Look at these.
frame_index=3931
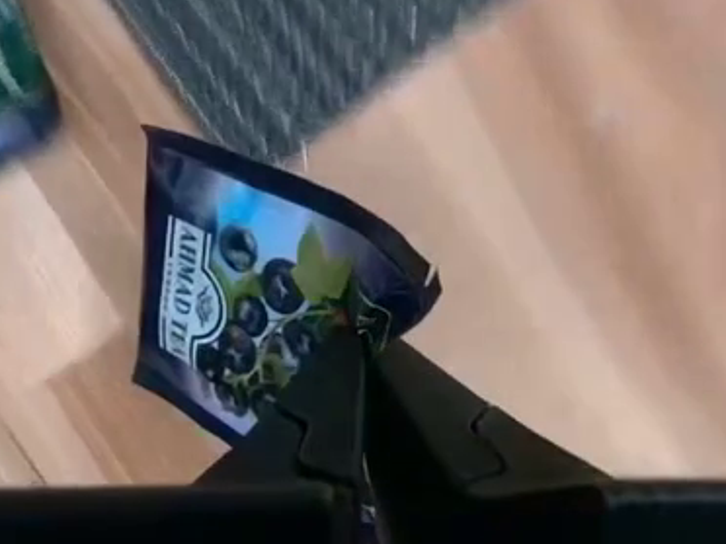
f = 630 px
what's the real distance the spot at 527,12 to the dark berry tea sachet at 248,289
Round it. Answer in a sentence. That's roughly 8 centimeters.
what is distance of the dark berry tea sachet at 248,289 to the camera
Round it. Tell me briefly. Looks like 11 centimeters.
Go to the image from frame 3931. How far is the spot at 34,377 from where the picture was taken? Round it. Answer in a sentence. Its depth is about 17 centimeters.
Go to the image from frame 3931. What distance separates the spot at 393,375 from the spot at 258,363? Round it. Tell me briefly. Around 4 centimeters.
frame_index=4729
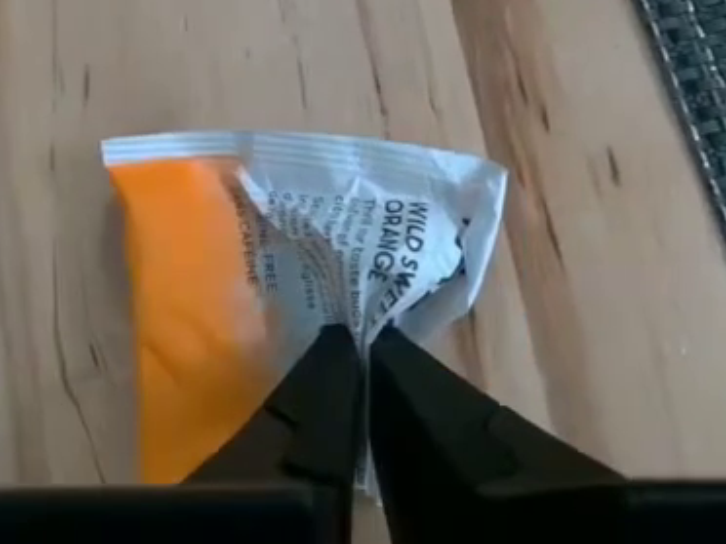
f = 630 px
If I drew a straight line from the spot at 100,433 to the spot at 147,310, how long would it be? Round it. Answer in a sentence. It's about 2 centimeters.
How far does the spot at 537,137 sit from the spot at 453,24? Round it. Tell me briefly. 2 centimeters or so.
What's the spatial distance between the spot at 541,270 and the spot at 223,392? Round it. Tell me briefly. Best guess: 5 centimeters.
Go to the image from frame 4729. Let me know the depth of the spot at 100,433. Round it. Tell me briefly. Looks like 9 centimeters.
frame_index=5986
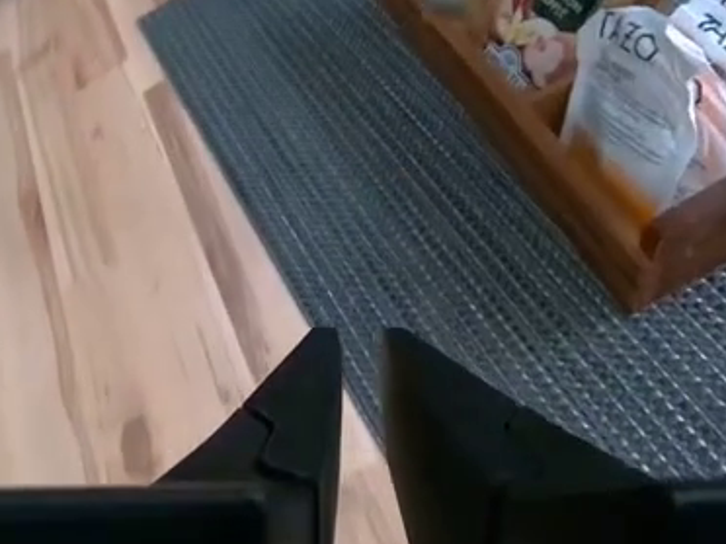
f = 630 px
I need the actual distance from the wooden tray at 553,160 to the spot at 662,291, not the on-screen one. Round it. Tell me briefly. Roughly 7 centimeters in a straight line.
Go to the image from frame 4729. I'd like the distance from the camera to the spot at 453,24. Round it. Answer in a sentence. Its depth is about 10 centimeters.
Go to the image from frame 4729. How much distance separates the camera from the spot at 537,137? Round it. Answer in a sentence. The spot at 537,137 sits about 10 centimeters away.
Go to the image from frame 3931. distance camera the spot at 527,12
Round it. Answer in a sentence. It's 13 centimeters away.
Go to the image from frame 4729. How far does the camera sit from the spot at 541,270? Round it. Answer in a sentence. It's 10 centimeters away.
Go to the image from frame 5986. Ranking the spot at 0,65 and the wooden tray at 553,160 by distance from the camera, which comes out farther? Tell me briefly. Probably the spot at 0,65.
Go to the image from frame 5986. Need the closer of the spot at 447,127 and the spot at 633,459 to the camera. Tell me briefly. The spot at 633,459.
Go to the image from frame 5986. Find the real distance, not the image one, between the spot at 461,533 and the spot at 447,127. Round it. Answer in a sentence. My estimate is 28 centimeters.
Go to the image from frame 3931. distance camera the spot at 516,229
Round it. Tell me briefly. About 14 centimeters.
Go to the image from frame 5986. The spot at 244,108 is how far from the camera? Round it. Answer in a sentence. I'd say 37 centimeters.
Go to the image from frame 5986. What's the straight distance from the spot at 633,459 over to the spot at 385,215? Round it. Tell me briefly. Around 15 centimeters.
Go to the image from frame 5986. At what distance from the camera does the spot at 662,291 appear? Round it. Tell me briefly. 26 centimeters or so.
